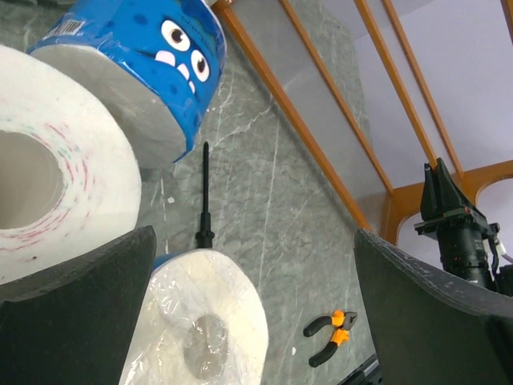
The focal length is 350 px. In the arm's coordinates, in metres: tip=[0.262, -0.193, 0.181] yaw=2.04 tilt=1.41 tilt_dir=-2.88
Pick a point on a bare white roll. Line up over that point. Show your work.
Bare white roll: at (31, 152)
Where the gripper would land: (70, 276)
Gap right in the image ≈ -0.073 m
Gap up in the image ≈ 0.026 m
Image right, in the arm's axes = (cos(yaw), sin(yaw)) = (cos(2.04), sin(2.04)) = (-0.452, 0.892)
Image up, in the arm's axes = (-sin(yaw), cos(yaw)) = (-0.892, -0.452)
Move = gap right × image right + gap up × image up = -0.073 × (-0.452, 0.892) + 0.026 × (-0.892, -0.452) = (0.010, -0.077) m
Goal = tip + move = (0.262, -0.193) + (0.010, -0.077) = (0.272, -0.270) m
Distance to move = √(0.010² + (-0.077)²) = 0.078 m
Lined up to begin with (within 0.02 m)? 0.078 ≥ 0.02, so no
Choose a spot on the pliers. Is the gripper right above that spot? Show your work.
Pliers: at (342, 320)
Where the gripper would land: (70, 276)
Gap right in the image ≈ 0.384 m
Gap up in the image ≈ -0.005 m
Image right, in the arm's axes = (cos(yaw), sin(yaw)) = (cos(2.04), sin(2.04)) = (-0.452, 0.892)
Image up, in the arm's axes = (-sin(yaw), cos(yaw)) = (-0.892, -0.452)
Move = gap right × image right + gap up × image up = 0.384 × (-0.452, 0.892) + (-0.005) × (-0.892, -0.452) = (-0.169, 0.345) m
Goal = tip + move = (0.262, -0.193) + (-0.169, 0.345) = (0.093, 0.152) m
Distance to move = √((-0.169)² + 0.345²) = 0.384 m
Lined up (within 0.02 m)? 0.384 ≥ 0.02, so no
